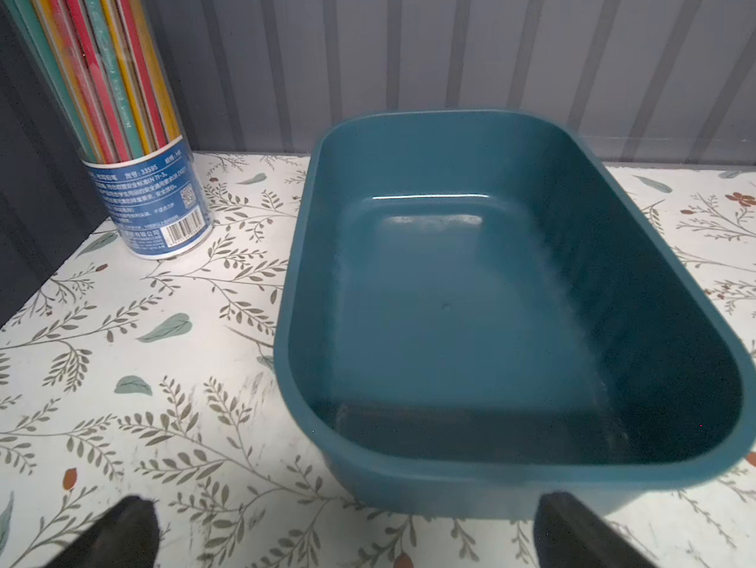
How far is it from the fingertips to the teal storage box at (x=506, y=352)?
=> Approx. 15.7 centimetres.
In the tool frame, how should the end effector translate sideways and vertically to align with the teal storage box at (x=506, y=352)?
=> Right: 9.1 centimetres and down: 4.3 centimetres.
